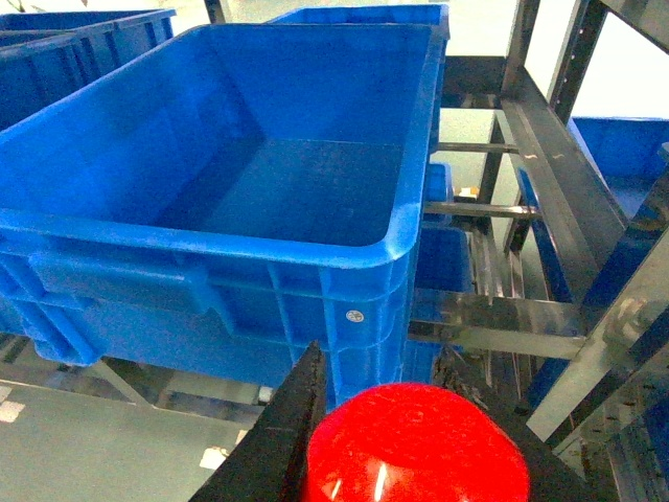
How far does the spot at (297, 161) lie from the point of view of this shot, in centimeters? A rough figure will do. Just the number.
60
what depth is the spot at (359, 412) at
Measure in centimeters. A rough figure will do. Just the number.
7
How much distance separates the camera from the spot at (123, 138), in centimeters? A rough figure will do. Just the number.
43
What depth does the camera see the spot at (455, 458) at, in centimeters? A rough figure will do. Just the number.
7
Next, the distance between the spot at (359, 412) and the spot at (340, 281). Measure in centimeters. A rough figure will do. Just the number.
14
